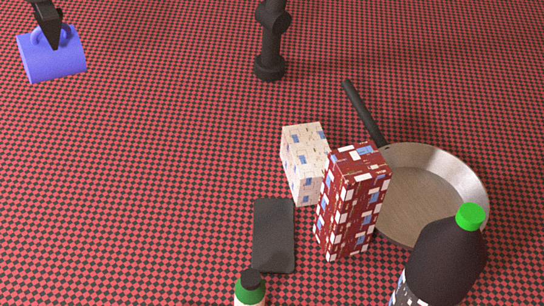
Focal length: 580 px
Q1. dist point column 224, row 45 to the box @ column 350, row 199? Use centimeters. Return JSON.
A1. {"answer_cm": 62.5}

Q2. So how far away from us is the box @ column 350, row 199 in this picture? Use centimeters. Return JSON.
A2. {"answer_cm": 84.4}

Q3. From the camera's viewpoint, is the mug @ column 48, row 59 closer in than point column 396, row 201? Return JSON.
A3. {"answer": true}

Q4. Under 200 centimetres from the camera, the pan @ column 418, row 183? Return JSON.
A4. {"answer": true}

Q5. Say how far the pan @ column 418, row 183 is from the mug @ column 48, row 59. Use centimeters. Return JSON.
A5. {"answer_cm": 68.2}

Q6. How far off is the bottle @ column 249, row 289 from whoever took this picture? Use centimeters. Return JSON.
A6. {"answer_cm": 82.8}

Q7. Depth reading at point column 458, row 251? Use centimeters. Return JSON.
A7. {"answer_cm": 69.0}

